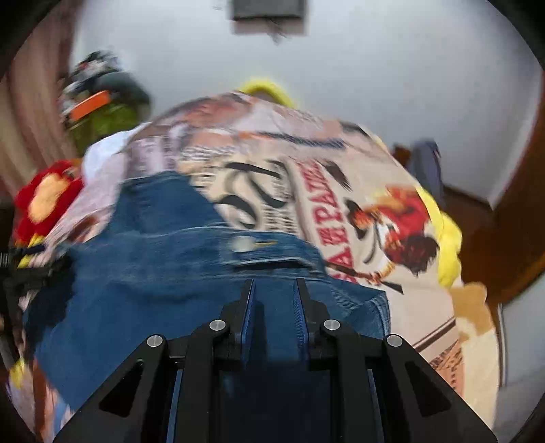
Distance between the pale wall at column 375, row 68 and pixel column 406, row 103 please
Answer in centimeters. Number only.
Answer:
29.6
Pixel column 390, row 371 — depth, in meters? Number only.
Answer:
0.050
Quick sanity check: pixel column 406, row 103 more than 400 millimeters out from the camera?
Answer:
Yes.
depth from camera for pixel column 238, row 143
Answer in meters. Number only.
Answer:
0.397
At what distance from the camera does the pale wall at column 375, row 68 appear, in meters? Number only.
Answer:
0.824
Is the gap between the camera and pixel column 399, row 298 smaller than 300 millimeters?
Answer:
Yes.
